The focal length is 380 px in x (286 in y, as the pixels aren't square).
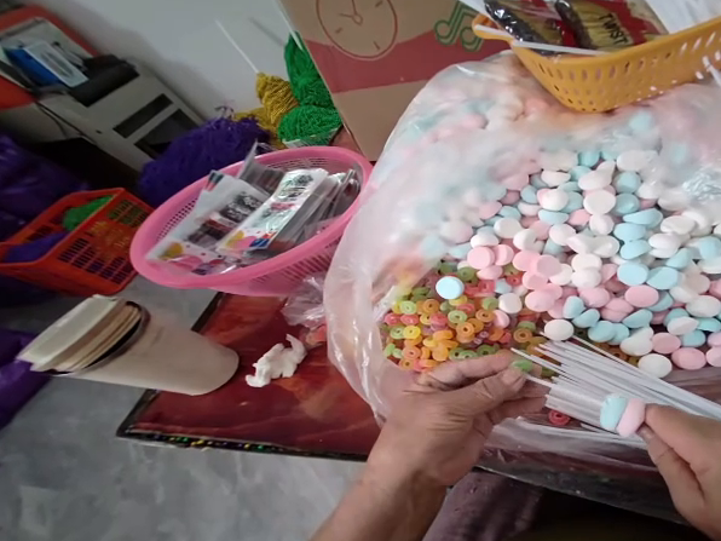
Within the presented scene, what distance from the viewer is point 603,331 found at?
0.281 metres

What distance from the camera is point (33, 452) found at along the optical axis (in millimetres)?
1806

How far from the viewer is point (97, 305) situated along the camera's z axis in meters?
0.392

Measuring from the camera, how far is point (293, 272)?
0.438m

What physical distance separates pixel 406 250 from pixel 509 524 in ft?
1.103

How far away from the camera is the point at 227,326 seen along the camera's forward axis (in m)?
0.550

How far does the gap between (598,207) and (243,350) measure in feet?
1.434

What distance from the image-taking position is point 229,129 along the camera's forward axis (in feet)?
6.777

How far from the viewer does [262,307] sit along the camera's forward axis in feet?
1.797

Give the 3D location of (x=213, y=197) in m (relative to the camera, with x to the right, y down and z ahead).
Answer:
(-0.149, -0.105, 0.509)

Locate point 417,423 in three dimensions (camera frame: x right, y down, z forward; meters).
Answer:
(0.034, 0.120, 0.216)

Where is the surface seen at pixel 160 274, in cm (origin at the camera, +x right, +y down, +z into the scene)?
(-19.3, 1.0, 48.1)

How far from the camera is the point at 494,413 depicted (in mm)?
242

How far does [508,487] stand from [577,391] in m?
0.148

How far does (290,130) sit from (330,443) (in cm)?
177.0

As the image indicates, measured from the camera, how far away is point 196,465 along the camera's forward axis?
49.92 inches
